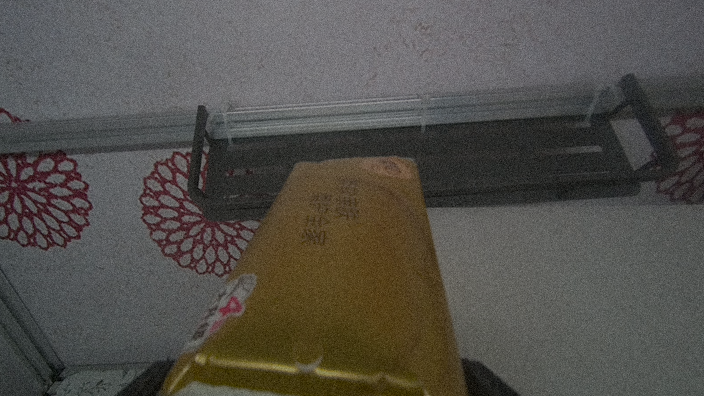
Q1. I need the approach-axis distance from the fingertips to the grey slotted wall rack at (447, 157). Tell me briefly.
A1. 274 mm in the pointing direction.

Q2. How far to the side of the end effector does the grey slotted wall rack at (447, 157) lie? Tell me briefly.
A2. Close to 150 mm to the right.

